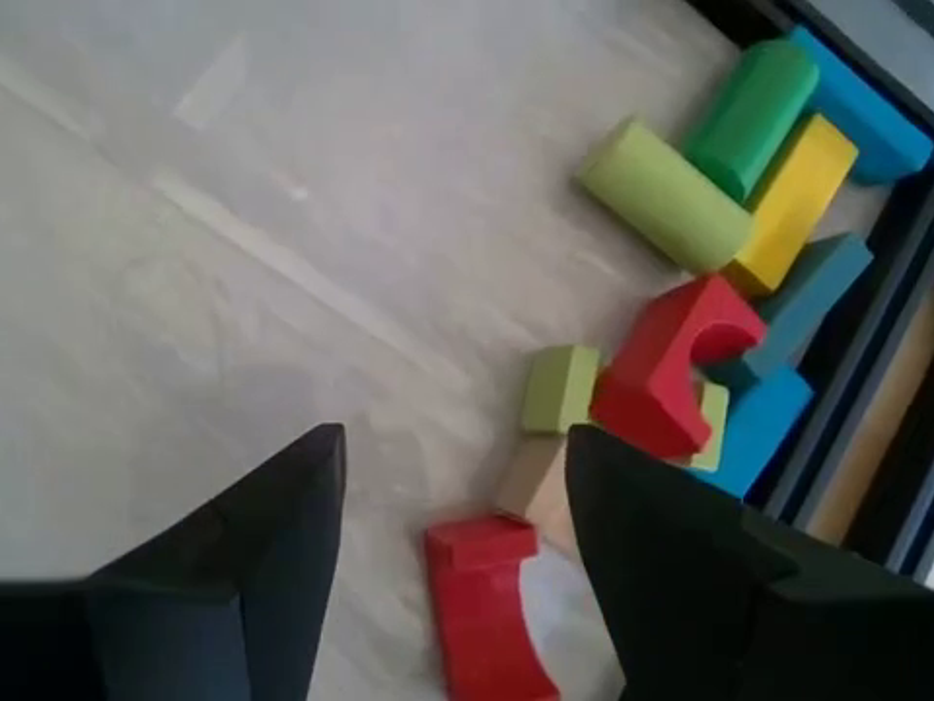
the light green cylinder at <664, 191> / the red arch block at <483, 596> distance ... 155 millimetres
the light green cylinder at <664, 191> length estimate ... 64 millimetres
the light green cylinder at <664, 191> camera depth ... 223 millimetres
depth reading for the light green cube at <561, 386> ... 214 millimetres
